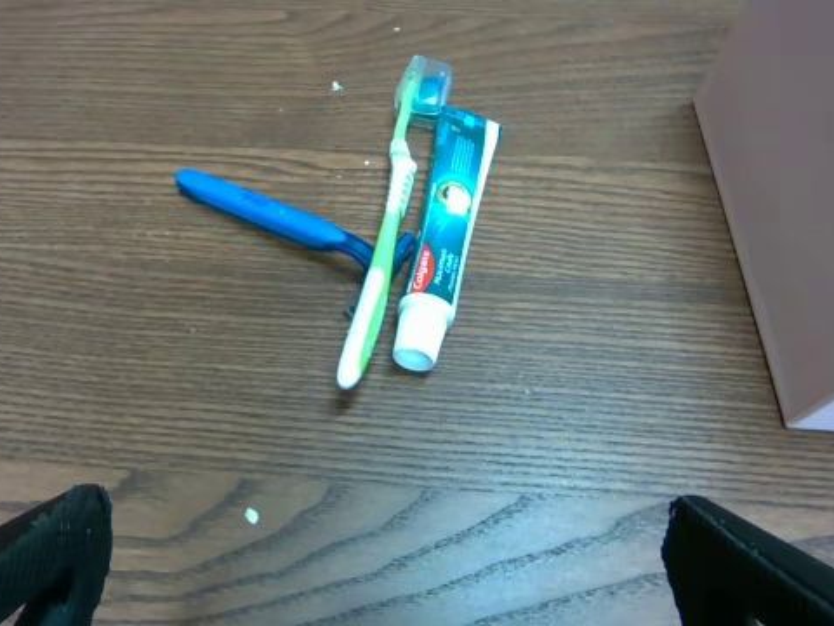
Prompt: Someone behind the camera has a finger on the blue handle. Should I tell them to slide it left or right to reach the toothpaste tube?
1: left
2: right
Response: 2

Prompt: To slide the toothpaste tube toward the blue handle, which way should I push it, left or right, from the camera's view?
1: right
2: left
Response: 2

